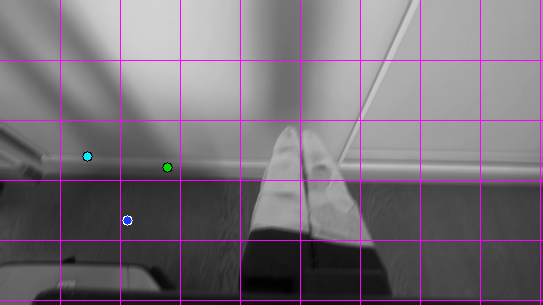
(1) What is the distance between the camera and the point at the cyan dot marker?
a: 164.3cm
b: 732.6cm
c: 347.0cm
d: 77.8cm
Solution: d: 77.8cm
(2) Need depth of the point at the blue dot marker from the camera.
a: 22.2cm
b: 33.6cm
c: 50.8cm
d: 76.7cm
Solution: d: 76.7cm
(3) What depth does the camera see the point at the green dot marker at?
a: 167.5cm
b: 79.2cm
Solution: b: 79.2cm
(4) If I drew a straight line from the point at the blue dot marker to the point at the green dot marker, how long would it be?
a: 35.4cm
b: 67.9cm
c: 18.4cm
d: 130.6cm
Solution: c: 18.4cm
